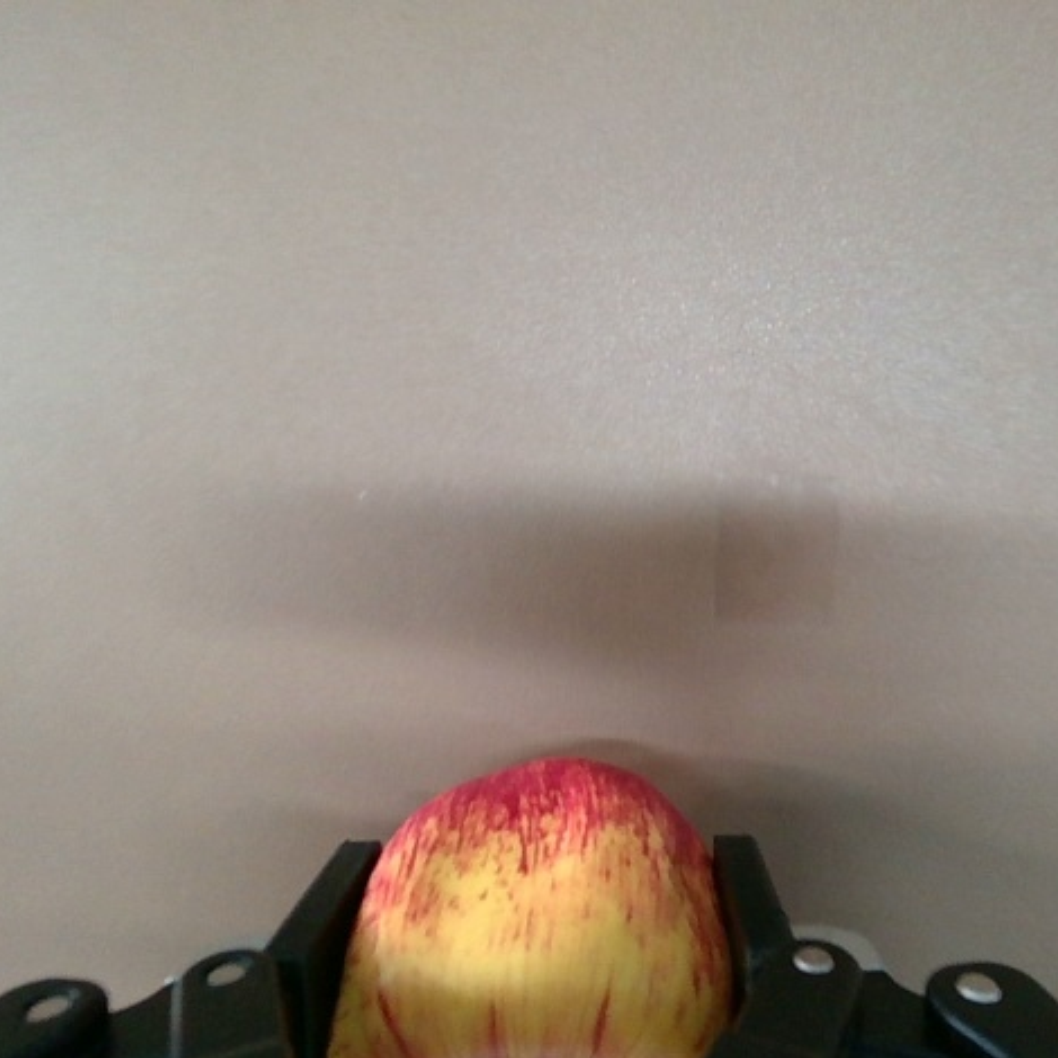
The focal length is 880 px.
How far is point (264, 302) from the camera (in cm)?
17.6
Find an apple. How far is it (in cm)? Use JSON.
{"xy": [539, 939], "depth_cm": 11.8}
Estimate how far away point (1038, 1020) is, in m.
0.098
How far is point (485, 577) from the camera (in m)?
0.177
